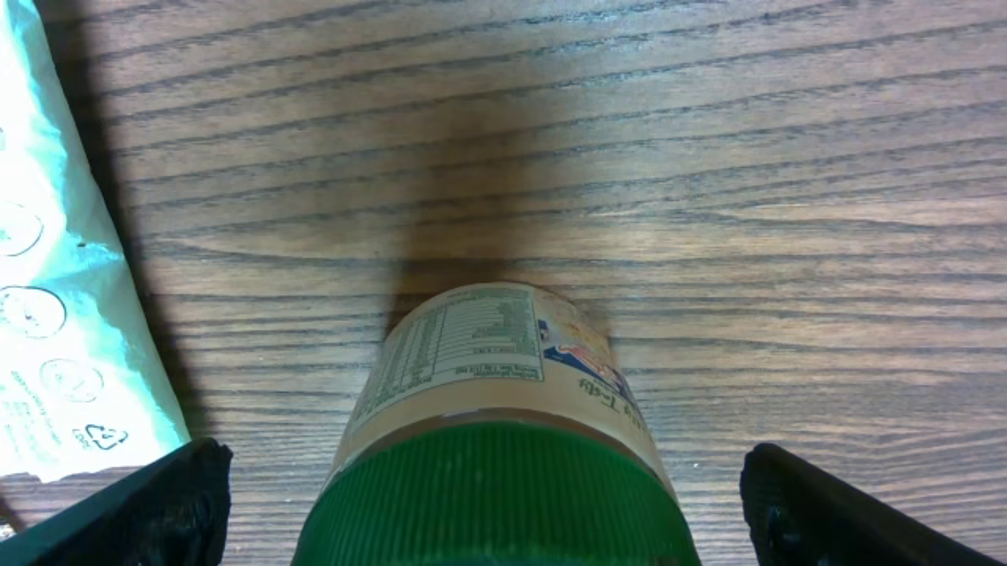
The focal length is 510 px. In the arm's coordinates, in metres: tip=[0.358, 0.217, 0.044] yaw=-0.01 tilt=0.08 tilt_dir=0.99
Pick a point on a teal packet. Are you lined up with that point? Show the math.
Teal packet: pixel (57, 299)
Where the gripper would land: (492, 343)
Error right in the picture ~ -0.094 m
Error up in the picture ~ 0.024 m
Picture right, in the arm's axes = (cos(yaw), sin(yaw)) = (cos(-0.01), sin(-0.01)) = (1.000, -0.010)
Picture up, in the arm's axes = (-sin(yaw), cos(yaw)) = (0.010, 1.000)
Move = error right * picture right + error up * picture up = -0.094 * (1.000, -0.010) + 0.024 * (0.010, 1.000) = (-0.094, 0.025) m
Goal = tip + move = (0.358, 0.217) + (-0.094, 0.025) = (0.264, 0.242) m
Length of the move = sqrt((-0.094)**2 + 0.025**2) = 0.097 m
Lined up (within 0.02 m)? 0.097 >= 0.02, so no
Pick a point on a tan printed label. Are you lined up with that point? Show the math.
Tan printed label: pixel (490, 370)
Where the gripper would land: (492, 343)
Error right in the picture ~ -0.001 m
Error up in the picture ~ 0.021 m, ignoring height (the point only appears below the landing spot because of the viewpoint)
Picture right, in the arm's axes = (cos(yaw), sin(yaw)) = (cos(-0.01), sin(-0.01)) = (1.000, -0.010)
Picture up, in the arm's axes = (-sin(yaw), cos(yaw)) = (0.010, 1.000)
Move = error right * picture right + error up * picture up = -0.001 * (1.000, -0.010) + 0.021 * (0.010, 1.000) = (-0.001, 0.021) m
Goal = tip + move = (0.358, 0.217) + (-0.001, 0.021) = (0.357, 0.238) m
Length of the move = sqrt((-0.001)**2 + 0.021**2) = 0.021 m
Lined up (within 0.02 m)? 0.021 >= 0.02, so no
